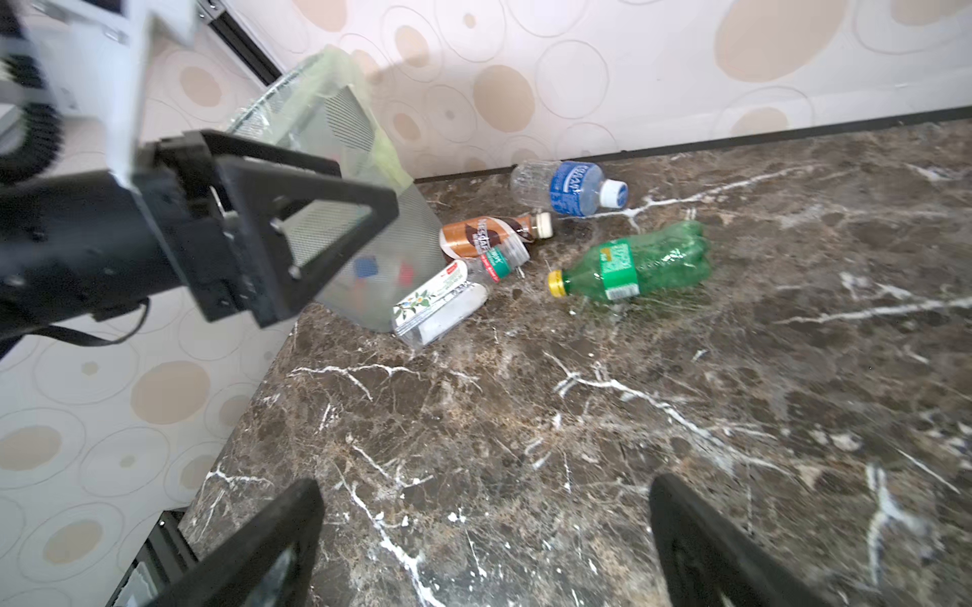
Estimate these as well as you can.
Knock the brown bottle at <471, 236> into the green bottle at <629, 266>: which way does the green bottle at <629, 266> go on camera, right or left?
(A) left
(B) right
(B)
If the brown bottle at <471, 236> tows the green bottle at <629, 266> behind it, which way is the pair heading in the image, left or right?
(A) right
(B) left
(B)
